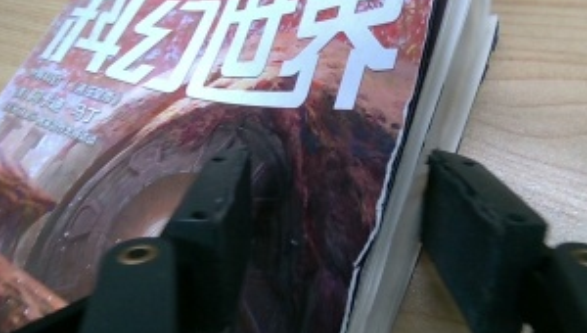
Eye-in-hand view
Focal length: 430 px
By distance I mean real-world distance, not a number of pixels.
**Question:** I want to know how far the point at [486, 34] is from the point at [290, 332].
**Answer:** ~101 mm

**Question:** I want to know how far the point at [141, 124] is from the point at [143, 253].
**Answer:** ~86 mm

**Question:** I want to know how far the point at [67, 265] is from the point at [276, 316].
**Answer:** ~78 mm

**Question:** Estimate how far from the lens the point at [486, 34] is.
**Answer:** ~125 mm

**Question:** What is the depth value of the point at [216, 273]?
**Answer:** ~72 mm

